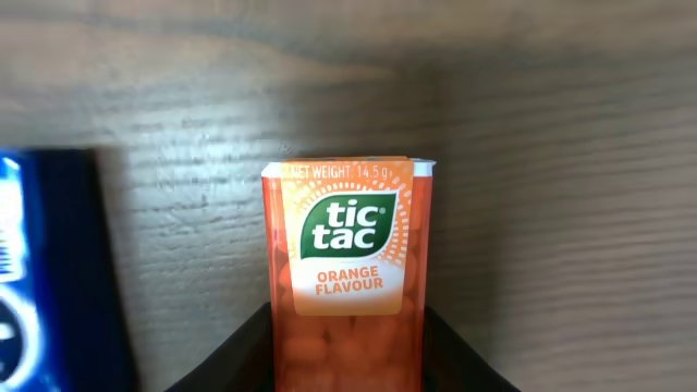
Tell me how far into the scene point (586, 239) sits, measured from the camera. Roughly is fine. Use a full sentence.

From where the picture was taken, point (586, 239) is about 5 inches away.

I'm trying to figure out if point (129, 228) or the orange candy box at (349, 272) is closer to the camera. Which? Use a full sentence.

Measured from the camera, the closer of point (129, 228) and the orange candy box at (349, 272) is the orange candy box at (349, 272).

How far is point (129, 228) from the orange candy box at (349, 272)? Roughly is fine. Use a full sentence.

A string stretched from point (129, 228) to the orange candy box at (349, 272) would measure 3 inches.

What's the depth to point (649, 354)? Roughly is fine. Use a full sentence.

From the viewpoint of this photo, point (649, 354) is 5 inches away.

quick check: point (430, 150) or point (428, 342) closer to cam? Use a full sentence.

Comparing how far point (430, 150) and point (428, 342) are from the camera, the nearer is point (428, 342).

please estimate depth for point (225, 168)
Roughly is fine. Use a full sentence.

Seen from the camera, point (225, 168) lies at a depth of 4 inches.

